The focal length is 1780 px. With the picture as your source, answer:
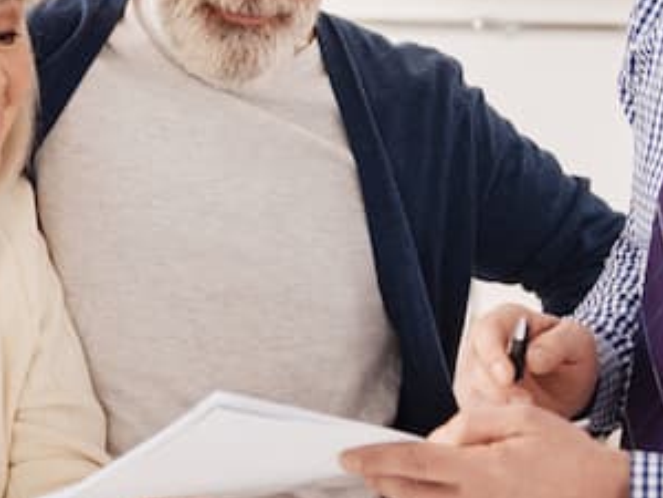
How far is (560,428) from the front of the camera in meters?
1.16

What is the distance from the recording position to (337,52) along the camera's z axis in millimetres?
1698

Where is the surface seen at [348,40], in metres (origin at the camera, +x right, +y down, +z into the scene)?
(0.02, -0.20, 1.72)

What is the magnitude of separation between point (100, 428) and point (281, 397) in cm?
18

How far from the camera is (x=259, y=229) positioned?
1622 mm

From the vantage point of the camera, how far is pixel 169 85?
1.65 meters

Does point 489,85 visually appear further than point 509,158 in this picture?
Yes

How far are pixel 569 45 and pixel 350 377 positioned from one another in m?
1.23

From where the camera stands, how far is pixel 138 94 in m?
1.64

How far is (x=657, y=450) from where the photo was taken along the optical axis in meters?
1.37

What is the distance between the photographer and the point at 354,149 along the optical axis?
1.65 metres

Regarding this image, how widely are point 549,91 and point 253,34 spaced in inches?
48.3

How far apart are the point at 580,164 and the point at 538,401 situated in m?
1.32

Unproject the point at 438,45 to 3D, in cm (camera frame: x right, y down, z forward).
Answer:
(17, -32, 277)

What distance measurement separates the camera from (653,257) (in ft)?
4.59

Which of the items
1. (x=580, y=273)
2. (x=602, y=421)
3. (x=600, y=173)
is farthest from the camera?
(x=600, y=173)

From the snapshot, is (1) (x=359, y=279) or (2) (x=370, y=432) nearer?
(2) (x=370, y=432)

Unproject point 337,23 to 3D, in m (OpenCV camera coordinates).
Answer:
(0.01, -0.22, 1.73)

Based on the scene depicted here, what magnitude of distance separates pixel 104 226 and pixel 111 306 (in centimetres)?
7

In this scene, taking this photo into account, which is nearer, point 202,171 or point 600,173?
point 202,171

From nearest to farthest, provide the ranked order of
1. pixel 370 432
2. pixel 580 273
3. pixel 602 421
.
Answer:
pixel 370 432 < pixel 602 421 < pixel 580 273

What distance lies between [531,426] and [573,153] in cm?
162

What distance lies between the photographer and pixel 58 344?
1.52 metres
